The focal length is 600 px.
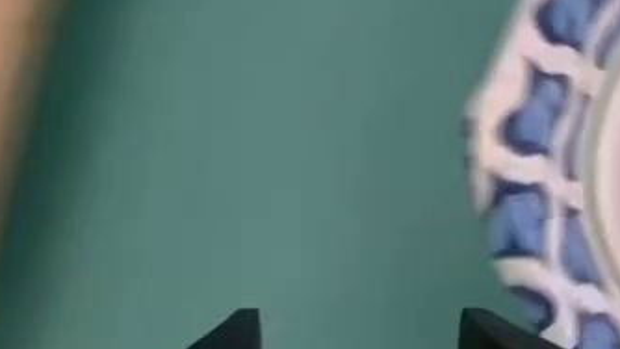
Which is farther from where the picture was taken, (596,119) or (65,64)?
(65,64)

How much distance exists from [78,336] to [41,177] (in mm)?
60

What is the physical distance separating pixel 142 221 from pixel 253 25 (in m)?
0.08

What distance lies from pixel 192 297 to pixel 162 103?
0.07m

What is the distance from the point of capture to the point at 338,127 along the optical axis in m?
0.20

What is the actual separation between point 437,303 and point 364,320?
24 millimetres

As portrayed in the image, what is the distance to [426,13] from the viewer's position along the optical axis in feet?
0.66

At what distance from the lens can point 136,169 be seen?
0.705 ft

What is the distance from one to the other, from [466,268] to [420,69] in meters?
0.07

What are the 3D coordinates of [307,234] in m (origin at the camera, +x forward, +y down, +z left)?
(0.201, 0.020, 0.001)

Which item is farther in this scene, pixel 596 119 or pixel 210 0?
pixel 210 0

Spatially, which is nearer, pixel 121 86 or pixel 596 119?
pixel 596 119

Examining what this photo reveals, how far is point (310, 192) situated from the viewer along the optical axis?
0.20 metres

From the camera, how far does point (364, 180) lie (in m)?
0.20

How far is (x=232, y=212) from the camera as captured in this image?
0.21 m

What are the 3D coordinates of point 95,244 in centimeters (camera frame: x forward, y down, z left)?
(21.5, 2.5, 7.7)

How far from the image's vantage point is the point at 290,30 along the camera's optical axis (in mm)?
209

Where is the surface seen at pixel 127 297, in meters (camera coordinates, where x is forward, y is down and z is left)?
(0.212, 0.044, 0.065)

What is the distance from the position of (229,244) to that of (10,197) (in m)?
0.09

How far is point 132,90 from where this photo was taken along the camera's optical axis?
21.8 centimetres

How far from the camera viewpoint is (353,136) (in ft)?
0.66
